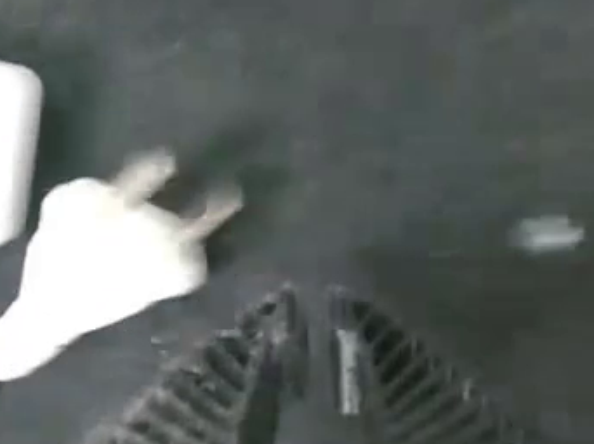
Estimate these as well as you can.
Input: Determine whether point <209, 120> or point <145, 408> is closer to the camera.
Output: Point <145, 408>
Input: How far from the camera would you say point <442, 111> is?
Output: 0.126 m
Input: Please report the distance between the lens and the plug seen at <105, 255>.
Output: 0.131 m
Input: Depth reading at point <367, 269>?
Output: 0.133 m
Input: In this picture, how far from the camera is point <136, 14>?
Output: 0.129 m
